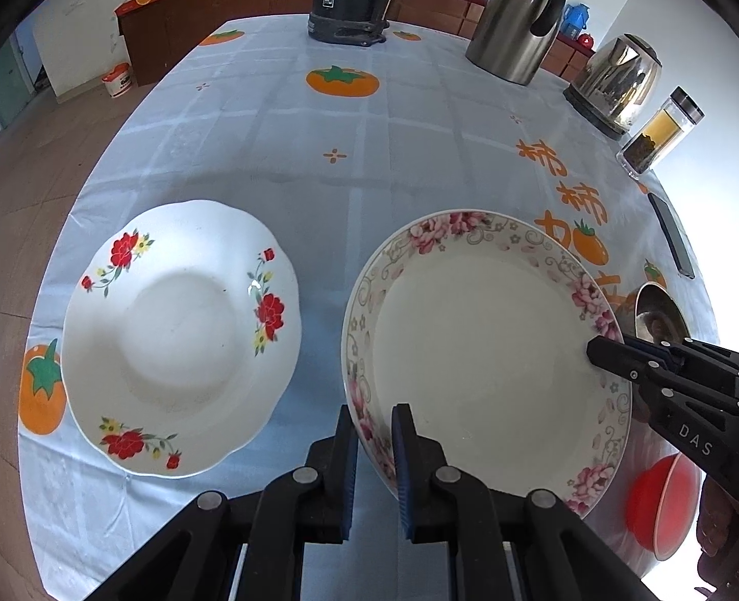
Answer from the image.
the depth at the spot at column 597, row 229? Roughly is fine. approx. 29 centimetres
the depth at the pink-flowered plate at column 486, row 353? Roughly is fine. approx. 16 centimetres
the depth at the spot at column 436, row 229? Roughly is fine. approx. 16 centimetres
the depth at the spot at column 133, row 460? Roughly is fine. approx. 12 centimetres
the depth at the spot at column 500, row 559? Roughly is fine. approx. 4 centimetres
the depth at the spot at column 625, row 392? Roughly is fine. approx. 14 centimetres
